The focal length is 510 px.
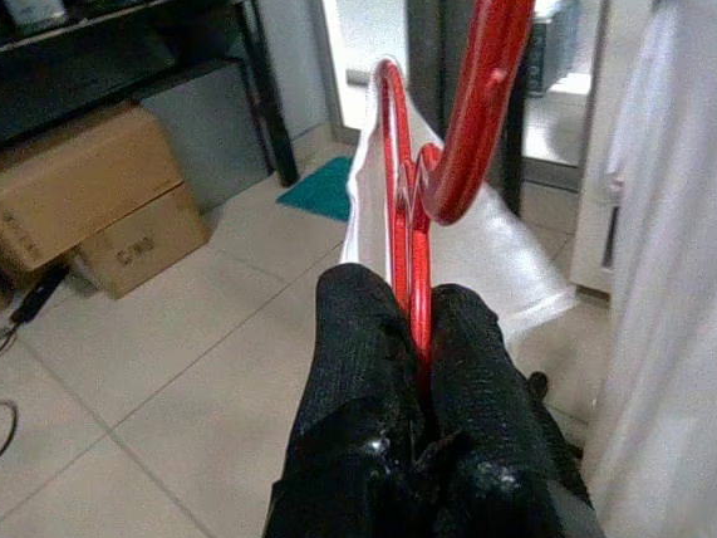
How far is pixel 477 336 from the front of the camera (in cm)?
7.7

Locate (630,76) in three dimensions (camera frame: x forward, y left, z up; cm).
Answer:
(51.5, -28.4, 20.1)

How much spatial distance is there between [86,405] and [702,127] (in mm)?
1197

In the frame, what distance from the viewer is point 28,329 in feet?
4.425

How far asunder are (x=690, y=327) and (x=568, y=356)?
582 millimetres

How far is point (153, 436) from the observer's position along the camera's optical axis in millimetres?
1021

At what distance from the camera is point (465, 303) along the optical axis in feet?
0.280

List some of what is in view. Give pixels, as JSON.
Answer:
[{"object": "red hanger", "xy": [474, 96]}]

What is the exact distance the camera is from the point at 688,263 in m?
0.463

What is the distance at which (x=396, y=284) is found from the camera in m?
0.091

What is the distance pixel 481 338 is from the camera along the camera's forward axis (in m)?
0.076

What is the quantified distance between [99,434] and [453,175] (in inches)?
46.30

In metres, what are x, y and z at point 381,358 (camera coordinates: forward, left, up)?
(0.069, -0.003, -0.012)

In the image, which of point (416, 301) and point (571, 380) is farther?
point (571, 380)

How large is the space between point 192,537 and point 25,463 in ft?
1.371

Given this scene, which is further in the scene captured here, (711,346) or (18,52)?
(18,52)

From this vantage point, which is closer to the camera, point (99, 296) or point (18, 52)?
point (18, 52)

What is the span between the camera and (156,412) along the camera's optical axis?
3.496 ft
